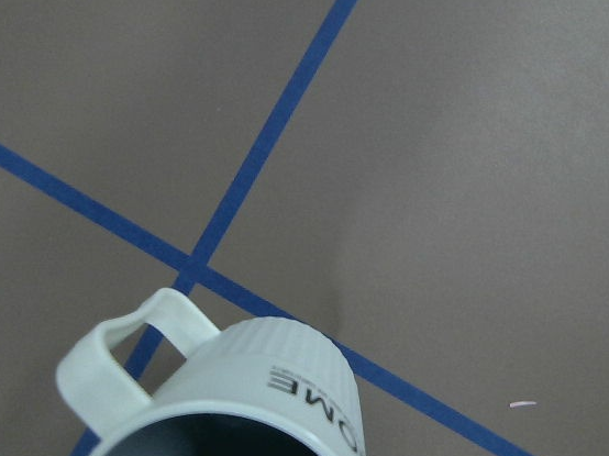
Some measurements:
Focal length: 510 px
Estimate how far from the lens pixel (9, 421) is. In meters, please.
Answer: About 0.265 m from the camera.
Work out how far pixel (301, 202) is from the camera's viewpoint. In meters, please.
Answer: It's about 0.269 m away.
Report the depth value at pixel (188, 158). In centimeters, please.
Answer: Somewhere near 26.8 cm.
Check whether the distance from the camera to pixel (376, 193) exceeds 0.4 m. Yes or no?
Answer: no
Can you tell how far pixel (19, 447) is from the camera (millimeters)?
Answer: It's 265 mm away.
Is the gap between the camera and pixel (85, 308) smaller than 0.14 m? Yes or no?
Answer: no
